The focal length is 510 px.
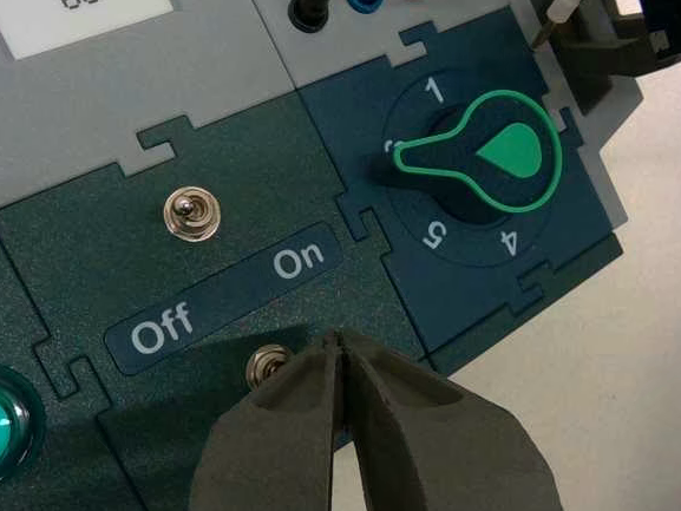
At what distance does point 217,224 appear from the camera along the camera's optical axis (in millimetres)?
154

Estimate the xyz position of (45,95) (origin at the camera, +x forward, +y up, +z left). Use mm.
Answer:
(140, 46, 84)

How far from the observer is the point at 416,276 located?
0.178 metres

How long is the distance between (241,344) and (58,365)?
51mm

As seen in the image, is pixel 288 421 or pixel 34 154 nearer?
pixel 288 421

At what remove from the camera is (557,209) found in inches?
8.05

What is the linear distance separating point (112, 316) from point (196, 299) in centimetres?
2.4

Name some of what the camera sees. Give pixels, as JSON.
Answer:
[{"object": "shiny round-nutted bottom switch", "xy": [266, 364]}]

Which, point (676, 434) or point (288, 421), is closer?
point (288, 421)

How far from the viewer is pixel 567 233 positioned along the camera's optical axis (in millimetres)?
205

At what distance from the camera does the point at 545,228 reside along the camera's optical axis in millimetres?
201

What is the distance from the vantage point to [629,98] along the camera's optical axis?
0.226m

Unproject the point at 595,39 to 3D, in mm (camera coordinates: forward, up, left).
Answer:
(210, 86, -100)

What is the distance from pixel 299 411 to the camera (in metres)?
0.087

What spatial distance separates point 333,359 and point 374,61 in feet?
0.375

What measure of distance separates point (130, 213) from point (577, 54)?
0.180m

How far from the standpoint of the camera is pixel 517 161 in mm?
173

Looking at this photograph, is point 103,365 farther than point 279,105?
No
